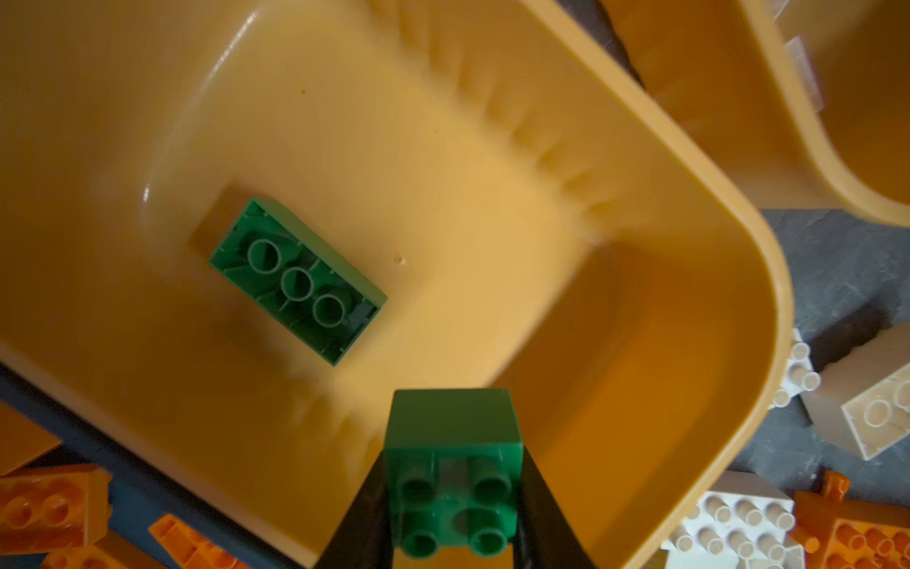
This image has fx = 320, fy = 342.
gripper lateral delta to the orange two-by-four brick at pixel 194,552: Left 12.5 cm.
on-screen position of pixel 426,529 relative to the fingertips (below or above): Below.
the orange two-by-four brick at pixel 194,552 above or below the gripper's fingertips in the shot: Below.
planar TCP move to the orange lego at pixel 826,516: Right 19.6 cm, down 8.9 cm.
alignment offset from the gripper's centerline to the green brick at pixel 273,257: Left 7.3 cm, up 3.7 cm.
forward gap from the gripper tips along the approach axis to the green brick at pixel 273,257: 5.9 cm.
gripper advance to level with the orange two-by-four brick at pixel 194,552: 2.1 cm.
